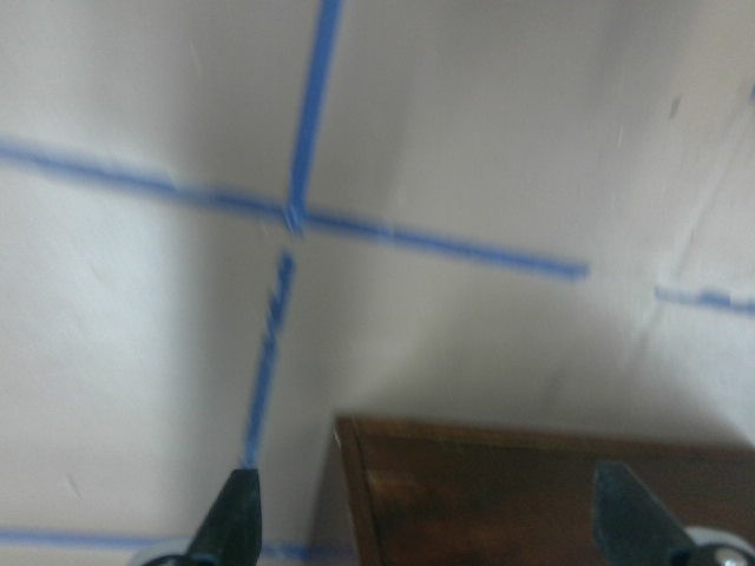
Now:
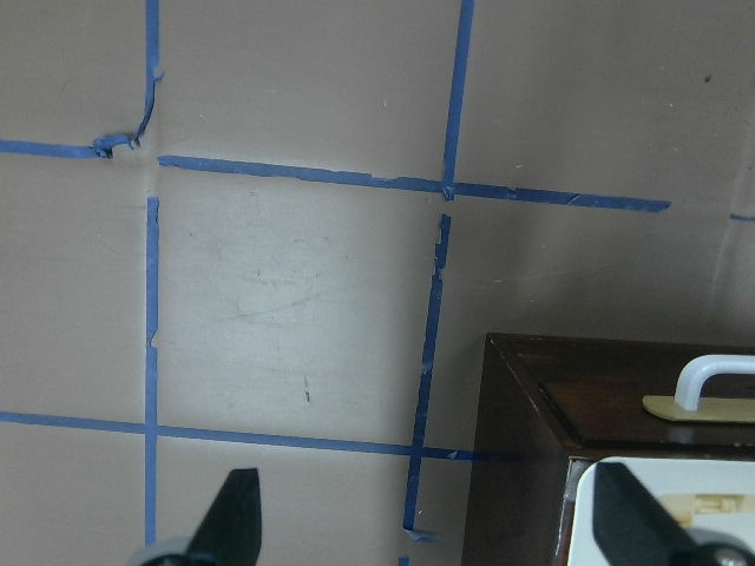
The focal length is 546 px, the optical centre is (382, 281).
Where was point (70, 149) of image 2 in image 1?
out of view
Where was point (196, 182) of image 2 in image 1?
out of view
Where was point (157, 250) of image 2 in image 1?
out of view
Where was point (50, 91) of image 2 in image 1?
out of view
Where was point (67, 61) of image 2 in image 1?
out of view
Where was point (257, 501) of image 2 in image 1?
on the gripper
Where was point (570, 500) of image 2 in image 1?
out of view
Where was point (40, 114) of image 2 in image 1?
out of view
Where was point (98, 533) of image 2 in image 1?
out of view
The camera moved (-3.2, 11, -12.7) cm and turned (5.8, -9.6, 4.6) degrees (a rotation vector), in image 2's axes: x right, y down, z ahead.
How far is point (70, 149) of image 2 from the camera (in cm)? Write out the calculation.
Same point in image 1: out of view, so can't triangulate
Depth ~ 43.2 cm
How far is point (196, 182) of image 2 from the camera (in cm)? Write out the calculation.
Same point in image 1: out of view, so can't triangulate
Depth ~ 43.9 cm
